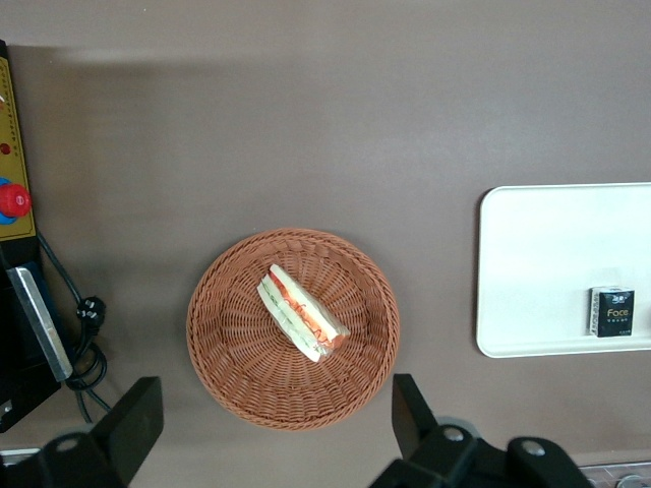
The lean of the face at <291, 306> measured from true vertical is 48 deg.
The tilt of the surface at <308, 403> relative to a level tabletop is 51 deg.
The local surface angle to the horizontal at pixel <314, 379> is 6 deg.
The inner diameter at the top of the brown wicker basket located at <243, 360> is 27 cm.
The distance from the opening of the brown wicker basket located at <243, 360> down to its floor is 5 cm.
